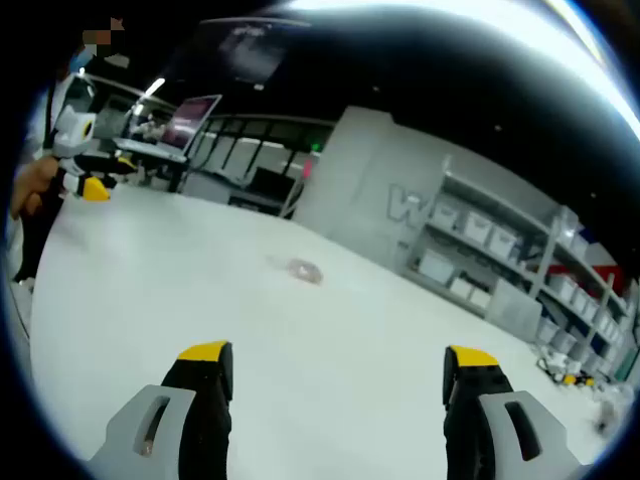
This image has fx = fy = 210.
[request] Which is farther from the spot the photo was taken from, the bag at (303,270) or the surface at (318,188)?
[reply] the surface at (318,188)
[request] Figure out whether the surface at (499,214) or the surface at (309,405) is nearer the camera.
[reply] the surface at (309,405)
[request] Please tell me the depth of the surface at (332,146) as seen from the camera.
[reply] approximately 9.9ft
